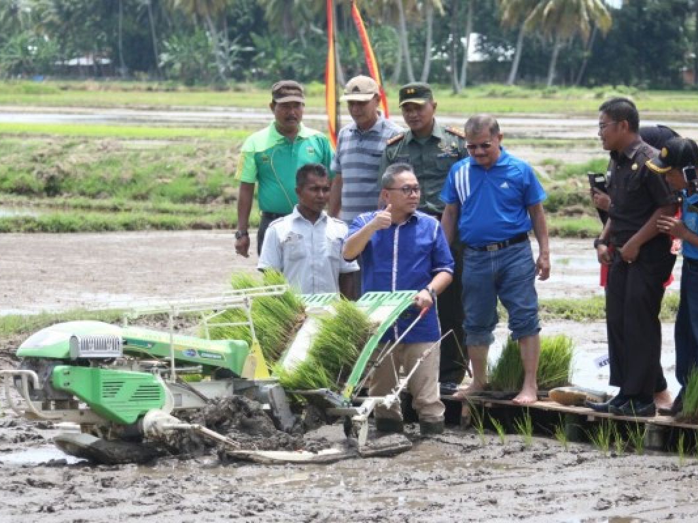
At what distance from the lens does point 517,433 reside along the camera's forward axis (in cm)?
1545

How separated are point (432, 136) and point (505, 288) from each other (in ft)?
4.80

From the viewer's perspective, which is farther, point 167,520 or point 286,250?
point 286,250

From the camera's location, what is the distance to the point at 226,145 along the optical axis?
49.4 metres

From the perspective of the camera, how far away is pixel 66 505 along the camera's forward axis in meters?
11.9

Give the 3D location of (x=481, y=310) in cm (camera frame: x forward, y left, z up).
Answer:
(1551, -79, -30)

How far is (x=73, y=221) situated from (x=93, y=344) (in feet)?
78.1

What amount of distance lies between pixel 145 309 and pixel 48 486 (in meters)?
1.31

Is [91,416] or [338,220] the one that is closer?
[91,416]

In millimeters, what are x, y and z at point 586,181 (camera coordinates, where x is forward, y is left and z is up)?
(39806, -3645, 1230)

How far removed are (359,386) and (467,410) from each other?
1166mm

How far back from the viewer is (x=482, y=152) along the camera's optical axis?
1528 centimetres

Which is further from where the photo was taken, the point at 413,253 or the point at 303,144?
the point at 303,144

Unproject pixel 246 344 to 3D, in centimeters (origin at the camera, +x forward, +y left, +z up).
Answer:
(1455, 58, -47)

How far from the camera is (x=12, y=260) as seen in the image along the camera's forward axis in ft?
99.7

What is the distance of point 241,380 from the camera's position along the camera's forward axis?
14596 mm

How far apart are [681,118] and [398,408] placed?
6182cm

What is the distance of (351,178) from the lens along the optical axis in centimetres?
1735

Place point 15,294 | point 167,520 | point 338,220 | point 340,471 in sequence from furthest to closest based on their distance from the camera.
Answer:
point 15,294 → point 338,220 → point 340,471 → point 167,520

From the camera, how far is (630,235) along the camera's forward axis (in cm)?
1464

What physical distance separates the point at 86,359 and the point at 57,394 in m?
0.23

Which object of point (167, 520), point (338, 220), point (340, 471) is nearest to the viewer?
point (167, 520)

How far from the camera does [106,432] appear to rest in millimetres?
13803
